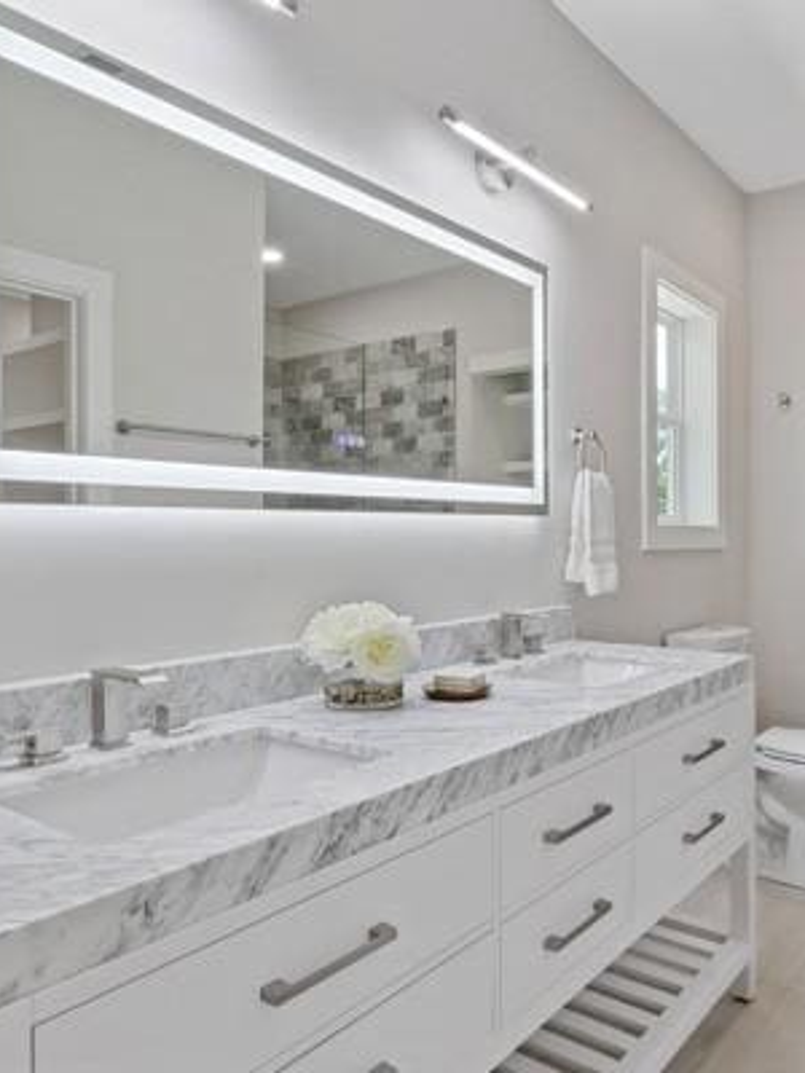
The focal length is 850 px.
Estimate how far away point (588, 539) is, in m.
2.324
